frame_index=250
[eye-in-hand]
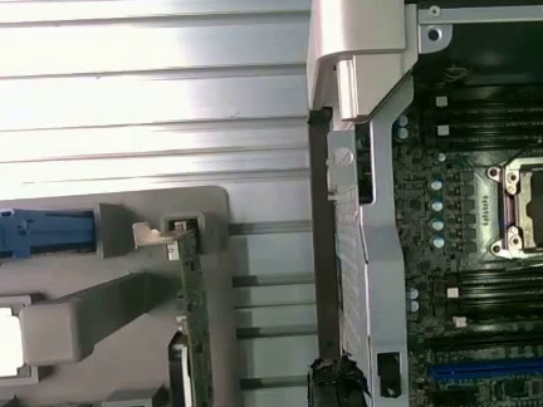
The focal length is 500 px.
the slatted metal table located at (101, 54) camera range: 15 inches.
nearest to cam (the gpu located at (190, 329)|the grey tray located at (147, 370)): The gpu.
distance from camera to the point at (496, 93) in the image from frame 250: 14 inches.
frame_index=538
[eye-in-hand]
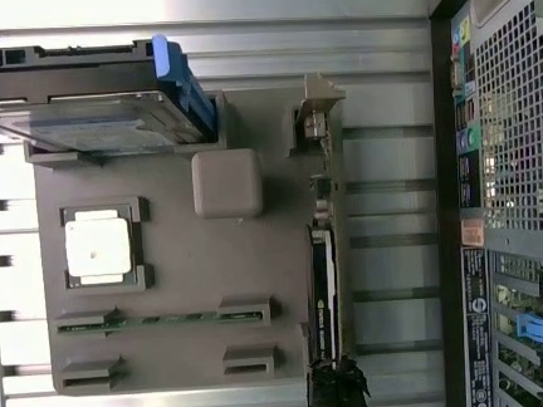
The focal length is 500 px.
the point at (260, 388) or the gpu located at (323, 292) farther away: The point at (260, 388).
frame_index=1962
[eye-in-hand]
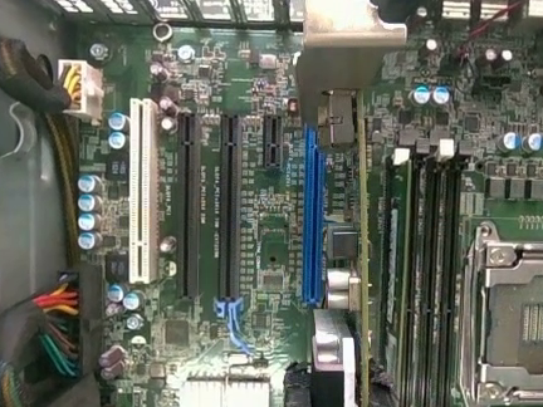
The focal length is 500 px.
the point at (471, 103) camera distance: 10 inches.
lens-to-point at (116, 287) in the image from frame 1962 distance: 10 inches.
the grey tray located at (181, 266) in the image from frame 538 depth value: 14 inches.
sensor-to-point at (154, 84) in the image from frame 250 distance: 15 inches.
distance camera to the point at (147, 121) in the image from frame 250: 15 inches.
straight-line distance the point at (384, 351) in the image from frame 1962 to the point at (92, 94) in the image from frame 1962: 7 inches.
